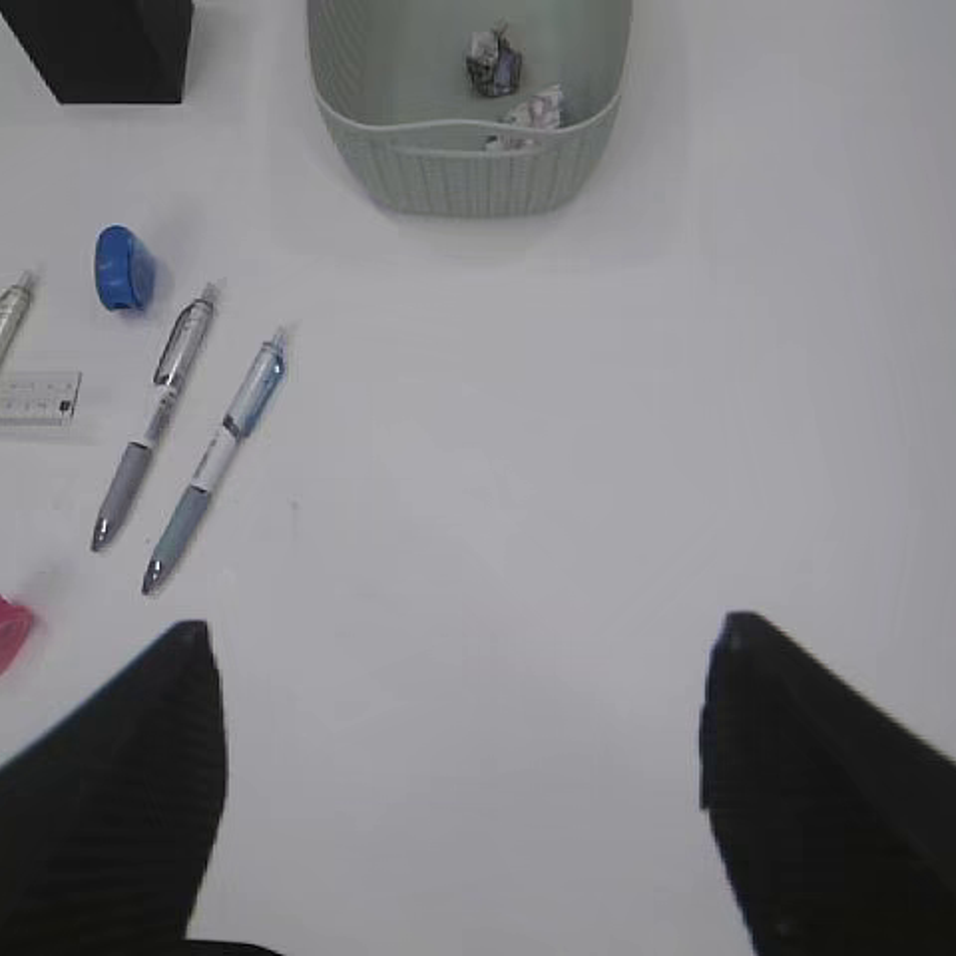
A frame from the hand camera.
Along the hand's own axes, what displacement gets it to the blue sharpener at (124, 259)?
left by 16.1 cm, down by 5.0 cm, forward by 39.4 cm
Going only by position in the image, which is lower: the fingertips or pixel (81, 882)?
pixel (81, 882)
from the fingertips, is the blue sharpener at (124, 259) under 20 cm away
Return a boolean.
false
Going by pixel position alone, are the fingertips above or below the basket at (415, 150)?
below
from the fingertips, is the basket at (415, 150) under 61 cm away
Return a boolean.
true
